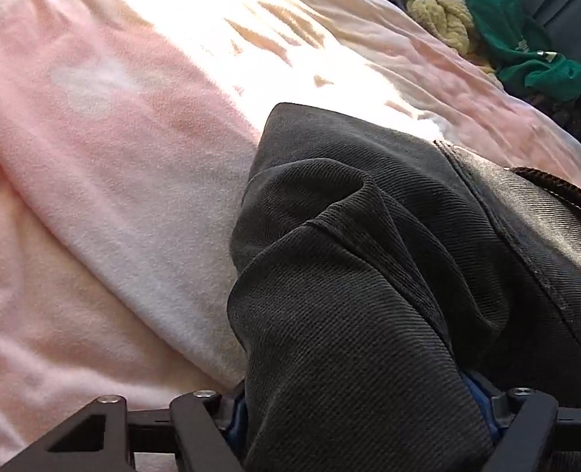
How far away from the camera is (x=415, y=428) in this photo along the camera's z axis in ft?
0.297

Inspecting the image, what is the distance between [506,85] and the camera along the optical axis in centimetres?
118.1

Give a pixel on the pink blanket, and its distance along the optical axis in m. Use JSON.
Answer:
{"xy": [70, 155], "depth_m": 0.189}

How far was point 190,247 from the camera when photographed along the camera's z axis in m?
0.193

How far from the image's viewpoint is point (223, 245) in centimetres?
20.4

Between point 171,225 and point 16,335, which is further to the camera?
point 171,225

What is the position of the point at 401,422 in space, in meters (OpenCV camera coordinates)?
(0.025, 0.043, 0.092)

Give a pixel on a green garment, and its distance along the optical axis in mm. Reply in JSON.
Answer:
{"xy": [518, 38], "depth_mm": 1213}

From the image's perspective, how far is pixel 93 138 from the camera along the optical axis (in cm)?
20.4

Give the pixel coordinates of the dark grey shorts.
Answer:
(419, 271)

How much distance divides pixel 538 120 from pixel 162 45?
53.1 centimetres

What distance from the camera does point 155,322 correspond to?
160 mm

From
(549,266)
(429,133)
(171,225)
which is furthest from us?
(429,133)

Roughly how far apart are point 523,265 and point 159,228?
15.7 centimetres

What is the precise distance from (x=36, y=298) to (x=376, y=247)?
0.129 metres

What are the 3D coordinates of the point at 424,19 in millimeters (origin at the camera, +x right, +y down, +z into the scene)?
(380, -673, 1166)

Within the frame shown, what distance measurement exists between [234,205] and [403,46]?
35.6cm

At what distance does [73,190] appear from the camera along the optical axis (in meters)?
0.176

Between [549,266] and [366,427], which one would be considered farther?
[549,266]

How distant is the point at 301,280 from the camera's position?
0.120 m
